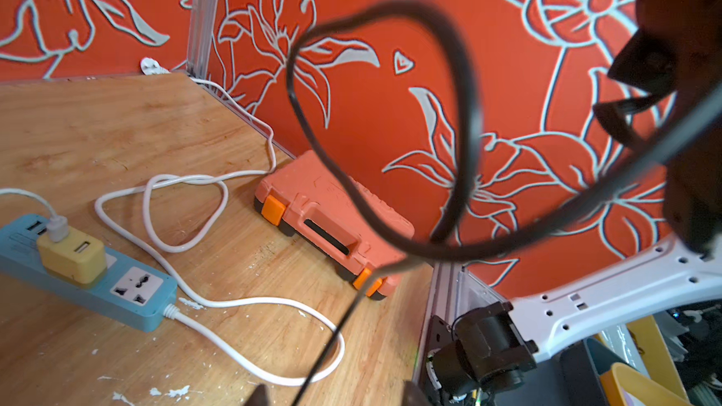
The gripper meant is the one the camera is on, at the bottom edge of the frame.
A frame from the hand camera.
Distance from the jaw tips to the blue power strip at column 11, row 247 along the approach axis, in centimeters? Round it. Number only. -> 16
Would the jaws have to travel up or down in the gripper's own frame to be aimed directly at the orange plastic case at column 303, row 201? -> down
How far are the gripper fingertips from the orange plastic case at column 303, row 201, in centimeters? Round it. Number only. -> 38
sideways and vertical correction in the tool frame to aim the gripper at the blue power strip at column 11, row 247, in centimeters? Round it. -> 29 left / 3 down
